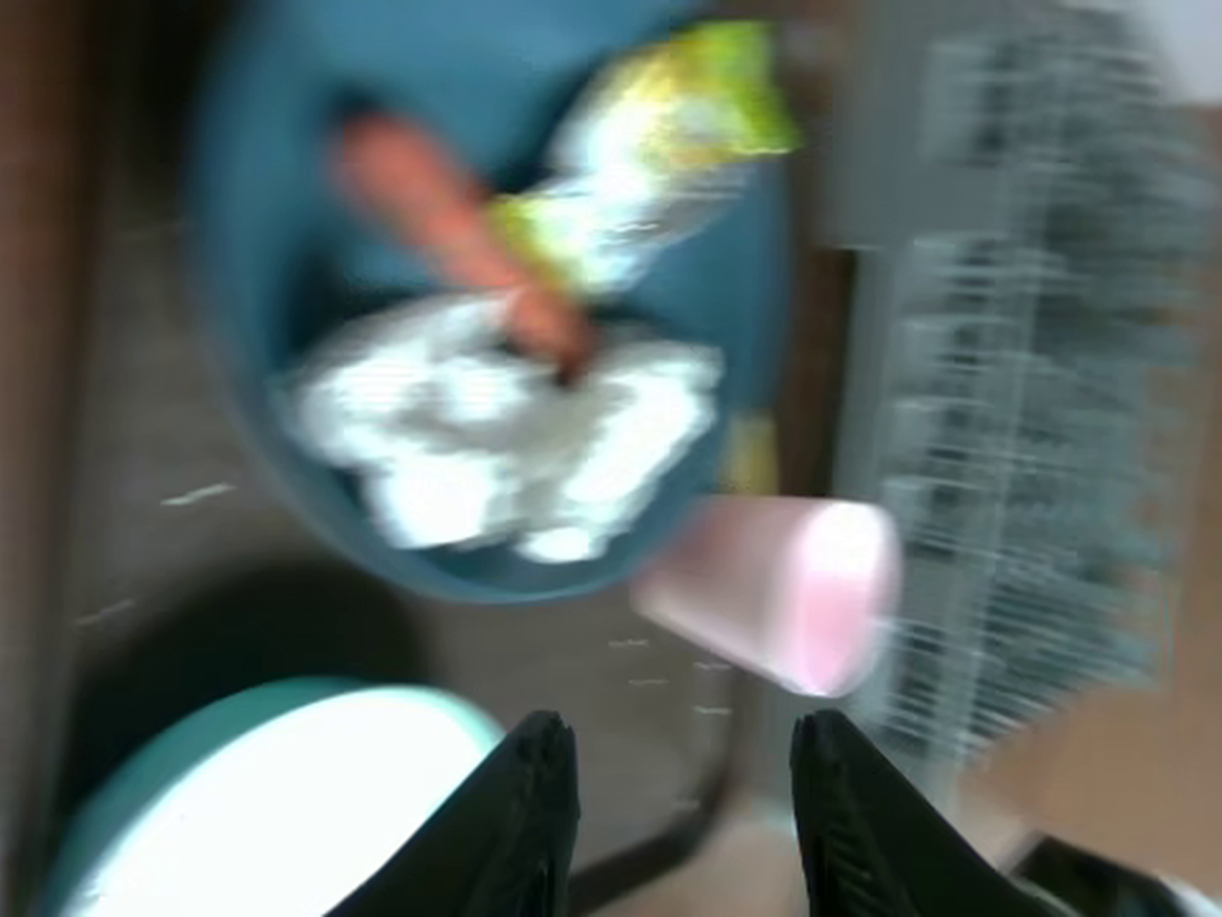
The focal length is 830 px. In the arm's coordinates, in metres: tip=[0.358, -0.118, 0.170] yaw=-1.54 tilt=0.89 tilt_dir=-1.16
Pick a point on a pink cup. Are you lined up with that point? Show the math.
Pink cup: pixel (775, 584)
Going straight down, the gripper lands at: (146, 510)
Error right in the image ≈ 0.172 m
Error up in the image ≈ -0.043 m
Image right, in the arm's axes = (cos(yaw), sin(yaw)) = (cos(-1.54), sin(-1.54)) = (0.031, -1.000)
Image up, in the arm's axes = (-sin(yaw), cos(yaw)) = (1.000, 0.031)
Move = error right * image right + error up * image up = 0.172 * (0.031, -1.000) + (-0.043) * (1.000, 0.031) = (-0.038, -0.173) m
Target = tip + move = (0.358, -0.118) + (-0.038, -0.173) = (0.320, -0.291) m
Distance to move = sqrt((-0.038)^2 + (-0.173)^2) = 0.177 m
Lined up (within 0.02 m)? 0.177 >= 0.02, so no
